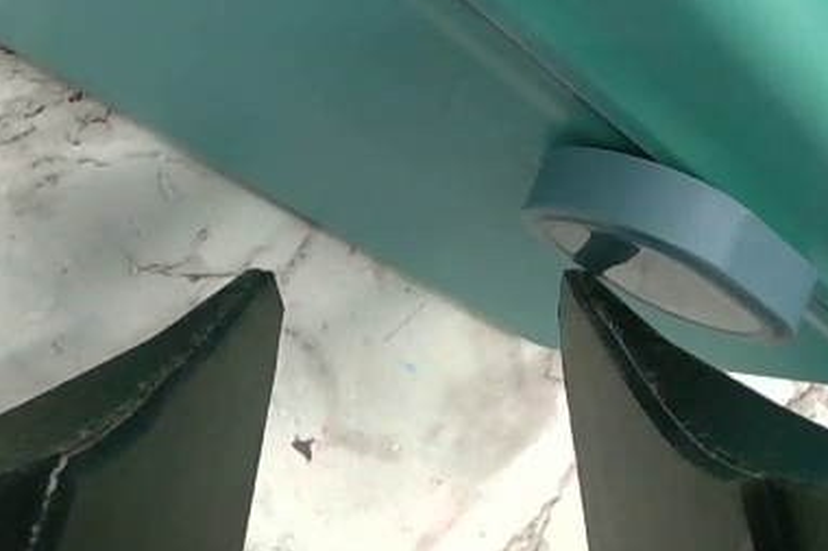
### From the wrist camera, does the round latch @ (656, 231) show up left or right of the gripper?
Pretty sure it's right.

